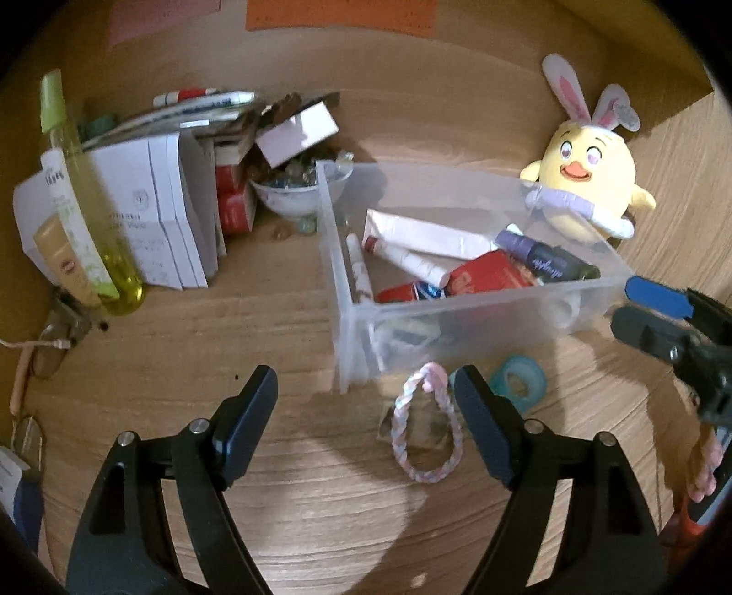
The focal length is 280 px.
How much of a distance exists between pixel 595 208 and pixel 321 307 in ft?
1.07

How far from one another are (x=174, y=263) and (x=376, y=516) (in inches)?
8.84

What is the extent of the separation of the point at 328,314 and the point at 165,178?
0.502 feet

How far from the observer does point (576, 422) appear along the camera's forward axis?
5.91 inches

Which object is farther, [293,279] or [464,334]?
[293,279]

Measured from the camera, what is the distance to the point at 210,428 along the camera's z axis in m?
0.07

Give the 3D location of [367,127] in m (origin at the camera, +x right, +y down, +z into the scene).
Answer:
(0.001, -0.201, 0.292)

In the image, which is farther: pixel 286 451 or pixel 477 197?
pixel 477 197

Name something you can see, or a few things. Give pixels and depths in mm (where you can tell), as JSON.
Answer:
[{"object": "tape roll", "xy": [519, 380], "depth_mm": 171}, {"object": "red packet", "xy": [490, 275], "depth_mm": 213}, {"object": "bin", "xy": [481, 316], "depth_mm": 134}, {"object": "white tube", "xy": [426, 236], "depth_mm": 249}, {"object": "braided band", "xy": [426, 430]}]

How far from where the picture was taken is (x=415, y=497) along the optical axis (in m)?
0.12

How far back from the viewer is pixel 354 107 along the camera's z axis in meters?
0.27

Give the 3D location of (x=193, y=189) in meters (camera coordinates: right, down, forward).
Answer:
(-0.124, -0.076, 0.164)

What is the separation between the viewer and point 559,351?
195 millimetres

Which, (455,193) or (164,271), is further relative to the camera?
(455,193)

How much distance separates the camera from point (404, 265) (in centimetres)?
21.2

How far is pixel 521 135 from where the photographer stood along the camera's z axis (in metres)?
0.32

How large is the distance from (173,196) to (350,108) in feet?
0.73

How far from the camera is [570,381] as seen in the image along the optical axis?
17.5cm
